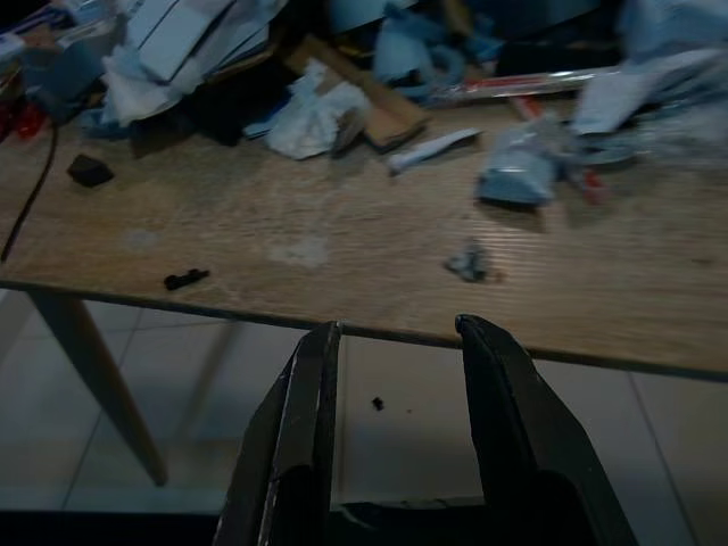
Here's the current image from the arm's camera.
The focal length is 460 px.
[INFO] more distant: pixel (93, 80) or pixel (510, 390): pixel (93, 80)
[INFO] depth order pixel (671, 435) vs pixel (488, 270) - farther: pixel (671, 435)
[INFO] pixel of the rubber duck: Not in frame.
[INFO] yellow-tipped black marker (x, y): Yellow-tipped black marker not visible.
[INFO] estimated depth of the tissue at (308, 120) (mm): 332
